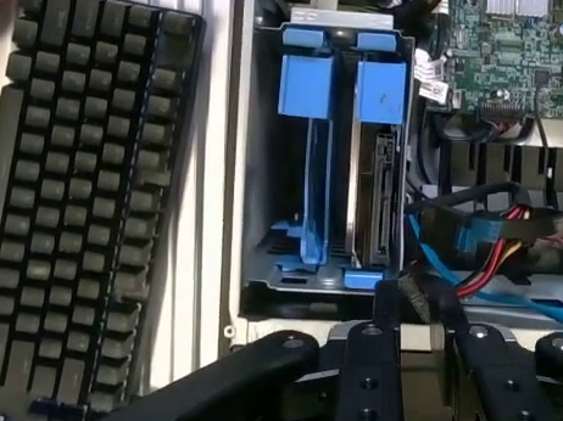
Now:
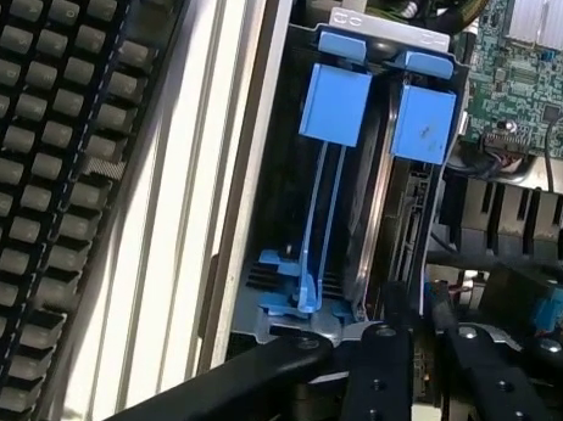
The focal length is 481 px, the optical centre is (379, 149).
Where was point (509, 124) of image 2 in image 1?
[501, 92]
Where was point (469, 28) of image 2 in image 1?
[439, 9]
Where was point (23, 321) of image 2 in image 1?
[108, 311]
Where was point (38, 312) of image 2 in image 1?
[118, 303]
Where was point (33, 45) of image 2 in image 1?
[86, 84]
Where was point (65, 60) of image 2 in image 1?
[111, 91]
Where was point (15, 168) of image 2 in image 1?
[85, 185]
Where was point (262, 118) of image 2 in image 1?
[243, 103]
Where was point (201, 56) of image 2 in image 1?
[222, 73]
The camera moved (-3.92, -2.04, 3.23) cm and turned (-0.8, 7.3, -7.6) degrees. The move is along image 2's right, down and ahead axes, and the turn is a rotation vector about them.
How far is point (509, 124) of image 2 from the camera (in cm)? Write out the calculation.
Same point in image 1: (501, 92)
Lens distortion: small
Without the rotation = (501, 92) rotated by (0.8, -7.3, 7.6) degrees = (444, 99)
Parallax in x = 444 - 509 = -65 px
Pixels from centre = 444 - 379 = 65 px
Depth = (focal length × move right - pixels from centre × move ahead) / parallax = (481 × (-3.92) - 65 × 3.23) / (-65) = (-1885.52 - 209.95) / (-65) = -2095.47 / (-65) = 32.2 cm
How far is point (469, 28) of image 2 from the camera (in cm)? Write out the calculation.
Same point in image 1: (439, 9)
Lens distortion: small
Without the rotation = (439, 9) rotated by (0.8, -7.3, 7.6) degrees = (396, 8)
Parallax in x = 396 - 469 = -73 px
Pixels from centre = 396 - 379 = 17 px
Depth = (focal length × move right - pixels from centre × move ahead) / parallax = (481 × (-3.92) - 17 × 3.23) / (-73) = (-1885.52 - 54.91) / (-73) = -1940.43 / (-73) = 26.6 cm
